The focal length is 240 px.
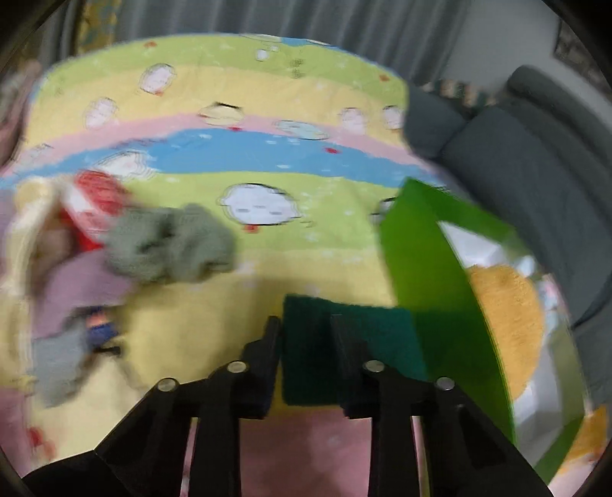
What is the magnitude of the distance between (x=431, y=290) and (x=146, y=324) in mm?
188

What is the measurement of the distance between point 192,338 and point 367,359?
10.6cm

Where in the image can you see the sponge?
(367, 337)

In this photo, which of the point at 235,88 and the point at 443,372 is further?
the point at 235,88

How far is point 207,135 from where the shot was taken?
28.9cm

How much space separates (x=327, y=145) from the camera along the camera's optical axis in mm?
360

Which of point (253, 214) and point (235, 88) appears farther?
point (235, 88)

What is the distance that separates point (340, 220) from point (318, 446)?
202mm

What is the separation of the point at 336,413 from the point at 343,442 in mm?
20

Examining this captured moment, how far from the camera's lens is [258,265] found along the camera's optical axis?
0.586 ft

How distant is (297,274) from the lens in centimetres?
18.2

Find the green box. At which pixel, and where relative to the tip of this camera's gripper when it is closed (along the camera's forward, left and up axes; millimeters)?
(420,260), offset (26, -83, 37)

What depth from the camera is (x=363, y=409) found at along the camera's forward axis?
0.215 feet

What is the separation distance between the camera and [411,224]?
0.171m

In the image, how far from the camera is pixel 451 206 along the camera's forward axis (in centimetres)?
20.7

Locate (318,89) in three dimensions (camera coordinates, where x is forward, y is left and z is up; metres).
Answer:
(0.419, -0.031, 0.379)

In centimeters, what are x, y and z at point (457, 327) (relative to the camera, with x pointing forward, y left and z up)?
(11.1, -8.7, -3.7)

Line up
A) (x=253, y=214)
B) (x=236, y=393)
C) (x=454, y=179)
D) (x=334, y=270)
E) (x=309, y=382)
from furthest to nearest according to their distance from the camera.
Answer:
(x=454, y=179) → (x=253, y=214) → (x=334, y=270) → (x=309, y=382) → (x=236, y=393)

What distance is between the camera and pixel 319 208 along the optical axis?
0.794 feet
